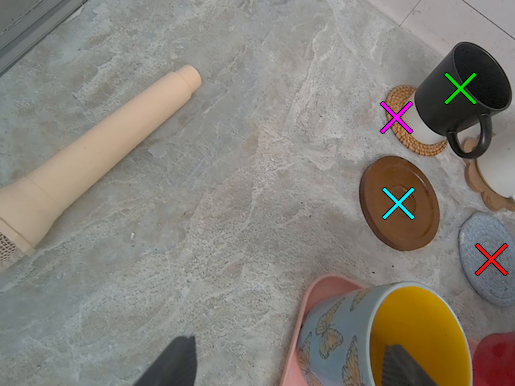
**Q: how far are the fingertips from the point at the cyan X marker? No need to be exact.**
about 33cm

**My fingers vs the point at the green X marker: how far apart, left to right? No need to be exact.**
20cm right

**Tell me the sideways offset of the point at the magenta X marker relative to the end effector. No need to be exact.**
15cm right

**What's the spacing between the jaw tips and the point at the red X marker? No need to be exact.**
about 43cm

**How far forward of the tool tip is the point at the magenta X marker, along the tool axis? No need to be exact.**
about 37cm

